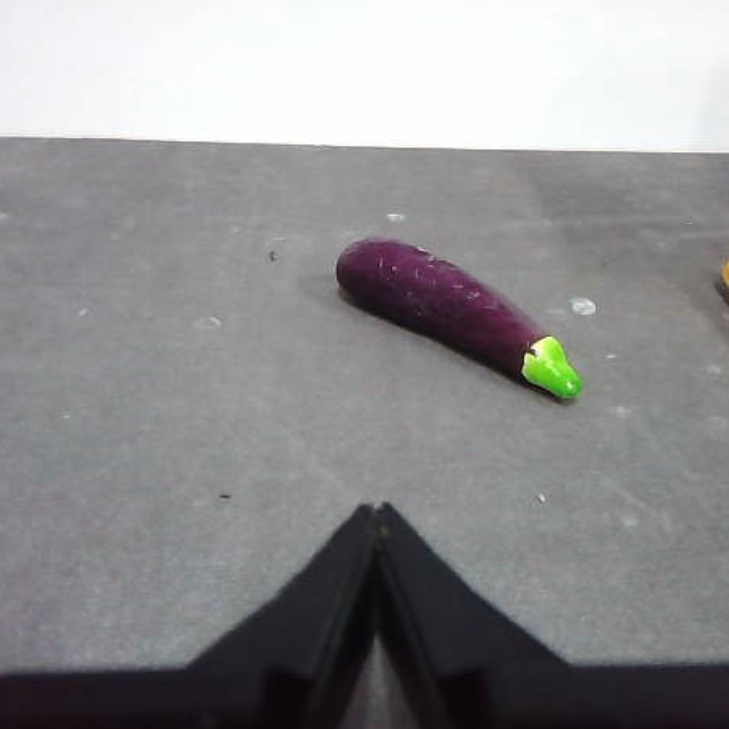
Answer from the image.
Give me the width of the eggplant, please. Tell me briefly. In reality, the eggplant is 0.039 m wide.
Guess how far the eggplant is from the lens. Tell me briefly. The distance from the camera to the eggplant is 0.390 m.
